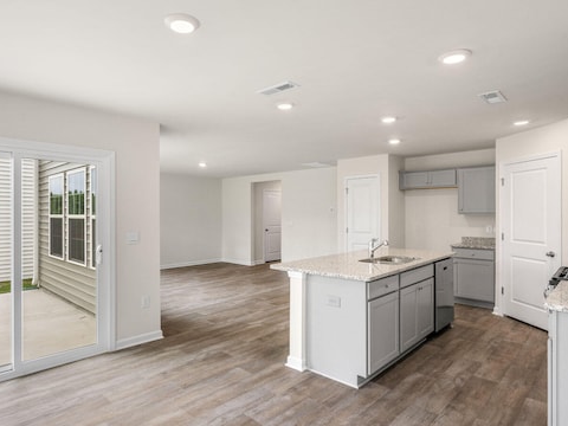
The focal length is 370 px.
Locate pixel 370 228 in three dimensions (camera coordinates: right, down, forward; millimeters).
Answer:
(1540, 287, 6630)

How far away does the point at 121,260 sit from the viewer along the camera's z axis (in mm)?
3645

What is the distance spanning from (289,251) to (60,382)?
21.3ft

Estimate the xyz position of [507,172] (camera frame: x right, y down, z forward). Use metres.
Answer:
(2.93, -0.54, 5.00)

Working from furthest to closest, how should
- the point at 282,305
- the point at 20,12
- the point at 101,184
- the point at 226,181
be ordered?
the point at 226,181
the point at 282,305
the point at 101,184
the point at 20,12

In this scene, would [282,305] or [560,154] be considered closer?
[560,154]

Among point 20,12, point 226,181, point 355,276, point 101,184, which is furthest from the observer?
point 226,181

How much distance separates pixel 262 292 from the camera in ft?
20.6

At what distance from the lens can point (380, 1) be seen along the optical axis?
180 centimetres

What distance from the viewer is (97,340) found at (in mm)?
3510

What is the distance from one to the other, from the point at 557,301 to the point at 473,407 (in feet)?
3.79

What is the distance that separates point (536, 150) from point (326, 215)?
4.36m

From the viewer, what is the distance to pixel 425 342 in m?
3.96

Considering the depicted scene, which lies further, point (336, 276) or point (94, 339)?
point (94, 339)

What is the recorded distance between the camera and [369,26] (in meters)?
2.03

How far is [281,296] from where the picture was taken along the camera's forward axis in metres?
6.00

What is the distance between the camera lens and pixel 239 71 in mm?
2624

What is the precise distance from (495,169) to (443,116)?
2.09m

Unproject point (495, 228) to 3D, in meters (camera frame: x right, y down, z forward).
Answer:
(3.19, 0.24, 5.73)

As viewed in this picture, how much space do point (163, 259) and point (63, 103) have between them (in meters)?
6.04

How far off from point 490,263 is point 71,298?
210 inches

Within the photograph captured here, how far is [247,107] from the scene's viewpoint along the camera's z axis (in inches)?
138

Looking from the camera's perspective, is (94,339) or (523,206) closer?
(94,339)
